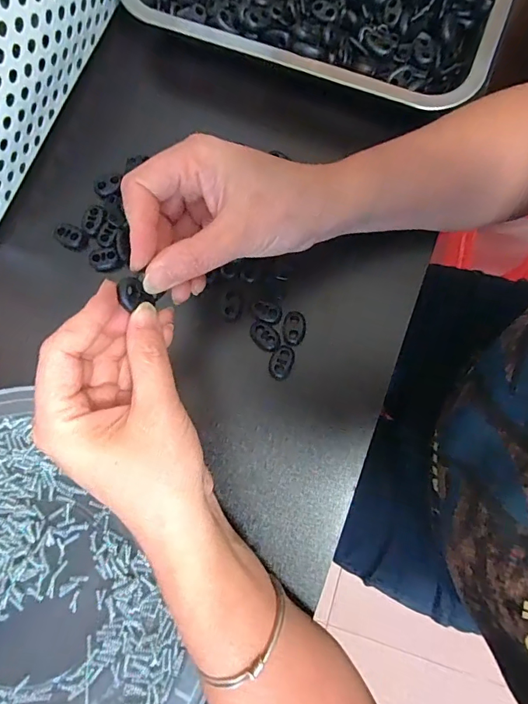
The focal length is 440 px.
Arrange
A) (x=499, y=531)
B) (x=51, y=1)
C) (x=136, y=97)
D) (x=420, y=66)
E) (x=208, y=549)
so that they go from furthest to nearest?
(x=136, y=97)
(x=420, y=66)
(x=51, y=1)
(x=499, y=531)
(x=208, y=549)

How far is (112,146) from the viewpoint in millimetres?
367

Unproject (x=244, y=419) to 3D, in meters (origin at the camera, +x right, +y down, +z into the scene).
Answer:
(-0.016, 0.052, 0.345)

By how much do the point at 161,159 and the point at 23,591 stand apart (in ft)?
0.87

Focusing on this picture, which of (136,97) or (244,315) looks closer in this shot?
(244,315)

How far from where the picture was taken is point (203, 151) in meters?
0.21

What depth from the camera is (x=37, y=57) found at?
27.2cm

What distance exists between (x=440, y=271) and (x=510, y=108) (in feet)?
0.75

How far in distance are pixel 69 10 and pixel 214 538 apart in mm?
340

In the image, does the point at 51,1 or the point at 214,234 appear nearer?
the point at 214,234

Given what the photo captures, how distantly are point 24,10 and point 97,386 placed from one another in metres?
0.23

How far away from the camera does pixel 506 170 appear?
274 mm

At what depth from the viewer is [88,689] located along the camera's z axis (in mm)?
263

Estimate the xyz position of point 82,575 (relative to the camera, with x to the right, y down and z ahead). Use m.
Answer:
(-0.111, 0.136, 0.273)

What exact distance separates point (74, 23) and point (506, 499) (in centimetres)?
40.4

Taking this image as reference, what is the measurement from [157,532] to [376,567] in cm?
33.5

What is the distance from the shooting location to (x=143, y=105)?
36.2cm

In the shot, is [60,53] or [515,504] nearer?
[515,504]

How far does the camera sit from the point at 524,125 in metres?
0.28

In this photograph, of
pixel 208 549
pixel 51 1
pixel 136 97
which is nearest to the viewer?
pixel 208 549

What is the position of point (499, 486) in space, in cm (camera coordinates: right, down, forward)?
(13.0, 7.4, 24.3)

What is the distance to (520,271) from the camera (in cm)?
71.6

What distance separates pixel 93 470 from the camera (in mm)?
191
